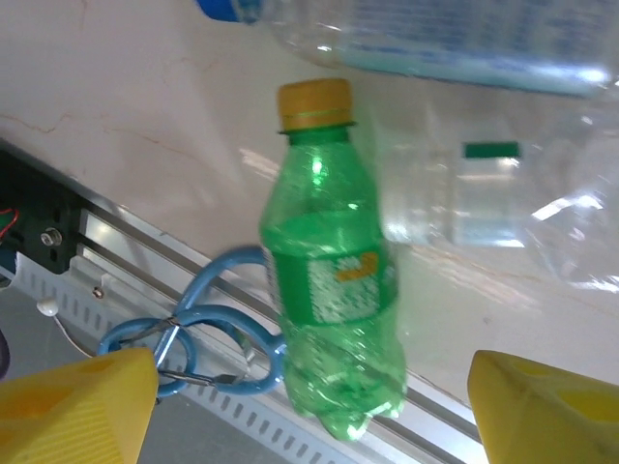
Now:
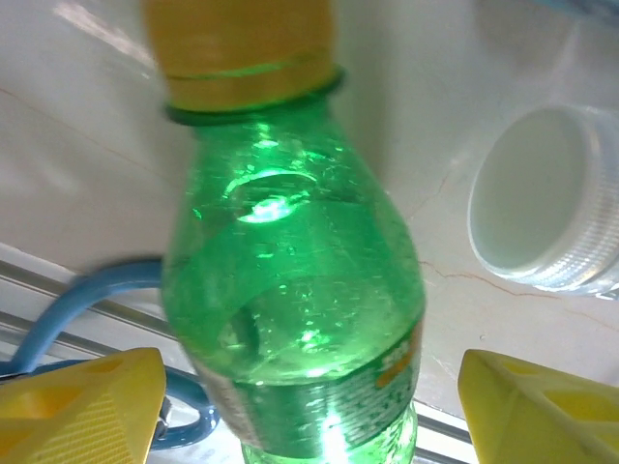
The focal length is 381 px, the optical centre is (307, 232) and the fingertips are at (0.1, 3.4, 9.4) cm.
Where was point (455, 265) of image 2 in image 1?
[438, 247]
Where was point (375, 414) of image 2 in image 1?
[337, 303]
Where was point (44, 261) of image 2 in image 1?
[195, 252]
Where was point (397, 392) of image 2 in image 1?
[353, 297]
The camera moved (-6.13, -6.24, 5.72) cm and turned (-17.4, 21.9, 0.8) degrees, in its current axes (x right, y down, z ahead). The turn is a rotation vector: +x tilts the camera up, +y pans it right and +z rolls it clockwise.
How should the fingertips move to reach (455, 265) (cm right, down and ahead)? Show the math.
In image 1: (438, 247)
Lens distortion: small
Corrected for the turn = (438, 247) rotated by (17.4, -21.9, -0.8) degrees = (288, 129)
Disparity in x = 288 - 455 = -167 px
Pixels from centre = 288 - 307 = -19 px
Depth = (focal length · move right - pixels from centre · move ahead) / disparity = (381 · (-6.13) - (-19) · 5.72) / (-167) = (-2335.53 - (-108.68)) / (-167) = -2226.85 / (-167) = 13.3 cm
Right of the camera = (x - centre x) · depth / focal length = (455 - 307) · 13.3 / 381 = 5.2 cm
Down from the camera = (y - centre y) · depth / focal length = (265 - 232) · 13.3 / 381 = 1.2 cm
From the fingertips = (right, down, depth) - fingertips = (5.2, 1.2, 13.3) - (0.1, 3.4, 9.4) = (5.1, -2.2, 3.9) cm
Between the fingers? no
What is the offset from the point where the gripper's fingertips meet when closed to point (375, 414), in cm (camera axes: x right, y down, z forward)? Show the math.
In image 1: (337, 303)
Lens distortion: small
Corrected for the turn = (337, 303) rotated by (17.4, -21.9, -0.8) degrees = (187, 186)
Disparity in y = 186 - 414 = -228 px
Pixels from centre = 186 - 232 = -46 px
Depth = (focal length · move down - pixels from centre · move ahead) / disparity = (381 · (-6.24) - (-46) · 5.72) / (-228) = (-2377.44 - (-263.12)) / (-228) = -2114.32 / (-228) = 9.3 cm
Right of the camera = (x - centre x) · depth / focal length = (375 - 307) · 9.3 / 381 = 1.7 cm
Down from the camera = (y - centre y) · depth / focal length = (414 - 232) · 9.3 / 381 = 4.4 cm
From the fingertips = (right, down, depth) - fingertips = (1.7, 4.4, 9.3) - (0.1, 3.4, 9.4) = (1.6, 1.0, -0.1) cm
Between the fingers? yes
